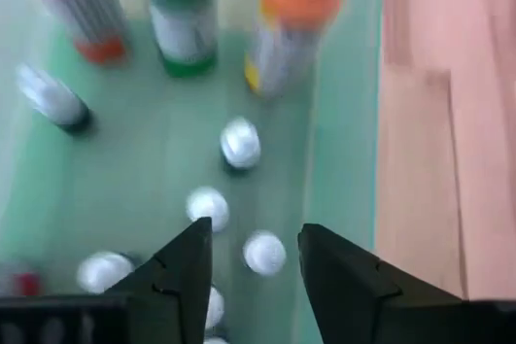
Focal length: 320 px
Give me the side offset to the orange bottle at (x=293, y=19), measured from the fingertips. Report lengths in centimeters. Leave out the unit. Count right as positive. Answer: 1.5
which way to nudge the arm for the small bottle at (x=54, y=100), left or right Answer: left
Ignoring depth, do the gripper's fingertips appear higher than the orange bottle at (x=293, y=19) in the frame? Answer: no
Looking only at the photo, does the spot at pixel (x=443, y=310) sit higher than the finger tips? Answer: no
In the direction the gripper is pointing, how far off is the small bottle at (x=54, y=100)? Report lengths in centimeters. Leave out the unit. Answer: 5.5
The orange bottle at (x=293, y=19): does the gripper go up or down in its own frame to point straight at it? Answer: up
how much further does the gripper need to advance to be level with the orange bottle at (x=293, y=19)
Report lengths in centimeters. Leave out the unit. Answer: 4.3
